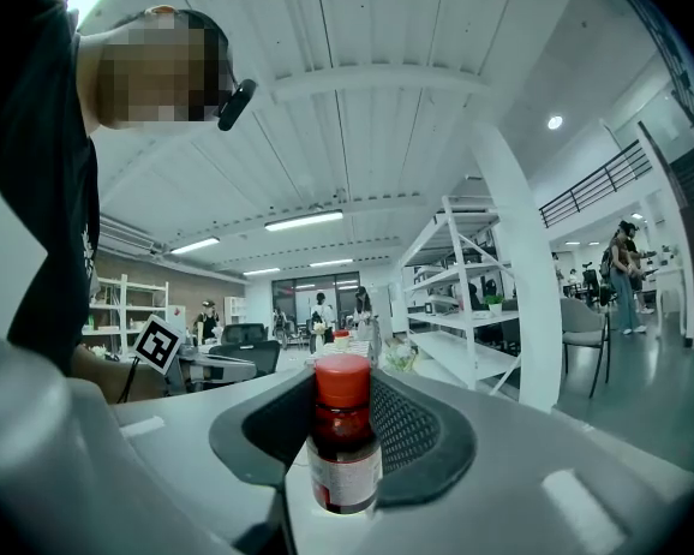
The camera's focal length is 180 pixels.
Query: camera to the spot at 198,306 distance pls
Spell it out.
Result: three hundred ninety-four centimetres
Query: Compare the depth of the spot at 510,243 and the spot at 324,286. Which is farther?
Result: the spot at 324,286
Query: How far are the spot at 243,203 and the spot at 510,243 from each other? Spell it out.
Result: three hundred twenty-one centimetres
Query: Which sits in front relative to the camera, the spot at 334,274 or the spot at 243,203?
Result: the spot at 243,203
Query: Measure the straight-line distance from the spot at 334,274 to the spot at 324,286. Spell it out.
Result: forty-four centimetres
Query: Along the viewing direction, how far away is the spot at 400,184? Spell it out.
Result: two hundred forty-two centimetres
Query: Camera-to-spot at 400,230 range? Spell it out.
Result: four hundred seven centimetres
